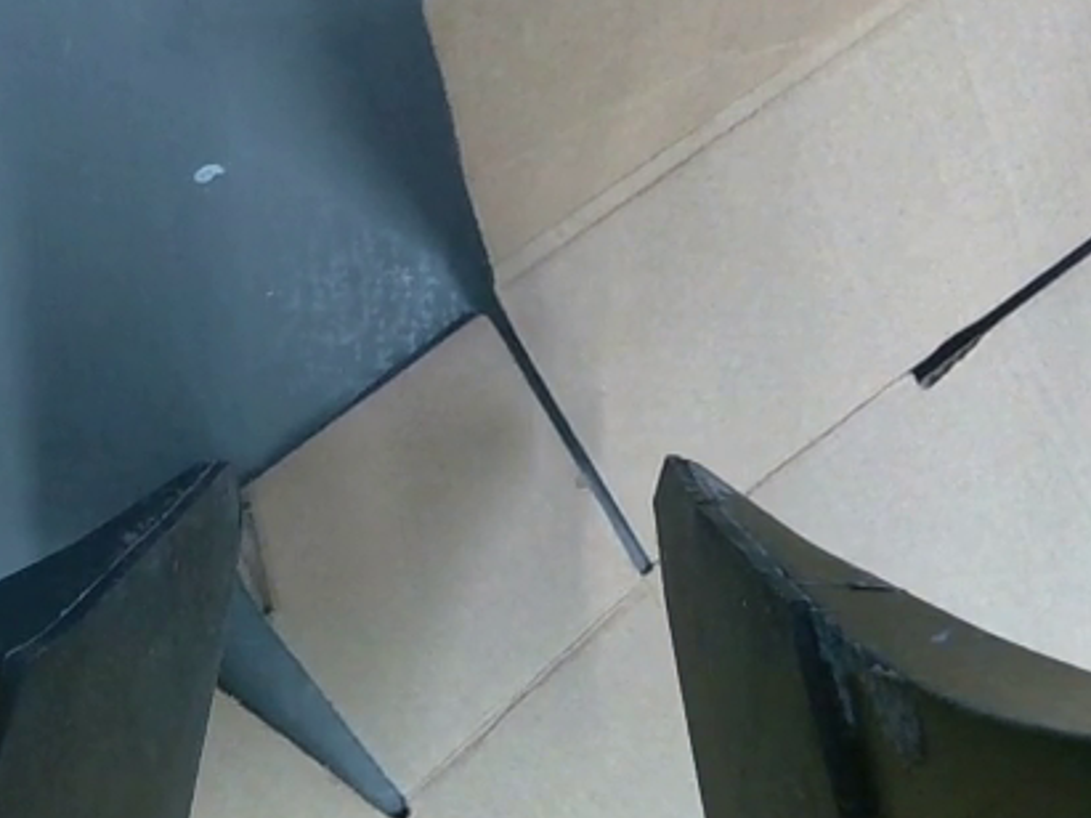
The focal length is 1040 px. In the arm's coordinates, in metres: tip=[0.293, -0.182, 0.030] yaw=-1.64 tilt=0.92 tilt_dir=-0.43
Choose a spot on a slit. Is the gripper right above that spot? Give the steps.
Slit: at (967, 338)
Going straight down, the gripper lands at: (398, 472)
Gap right in the image ≈ 0.113 m
Gap up in the image ≈ 0.020 m
Image right, in the arm's axes = (cos(yaw), sin(yaw)) = (cos(-1.64), sin(-1.64)) = (-0.069, -0.998)
Image up, in the arm's axes = (-sin(yaw), cos(yaw)) = (0.998, -0.069)
Move = gap right × image right + gap up × image up = 0.113 × (-0.069, -0.998) + 0.020 × (0.998, -0.069) = (0.012, -0.114) m
New position = tip + move = (0.293, -0.182) + (0.012, -0.114) = (0.305, -0.296) m
Length of the move = √(0.012² + (-0.114)²) = 0.115 m
Lined up (within 0.02 m)? 0.115 ≥ 0.02, so no
